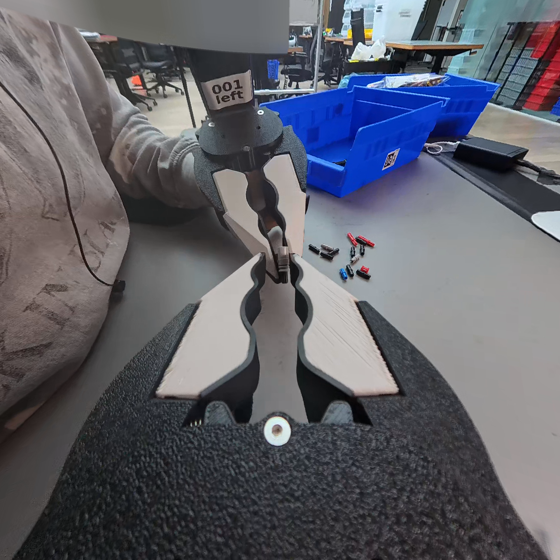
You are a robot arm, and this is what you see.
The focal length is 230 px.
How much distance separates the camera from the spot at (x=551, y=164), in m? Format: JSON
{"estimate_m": 2.162}
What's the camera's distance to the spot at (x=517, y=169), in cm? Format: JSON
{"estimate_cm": 45.9}
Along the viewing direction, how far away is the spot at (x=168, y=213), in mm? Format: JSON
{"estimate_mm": 336}
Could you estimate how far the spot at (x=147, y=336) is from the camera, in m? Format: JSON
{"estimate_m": 0.215}
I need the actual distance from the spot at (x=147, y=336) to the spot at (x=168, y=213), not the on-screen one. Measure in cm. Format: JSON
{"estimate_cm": 19.5}
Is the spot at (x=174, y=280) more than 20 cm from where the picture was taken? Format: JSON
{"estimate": true}
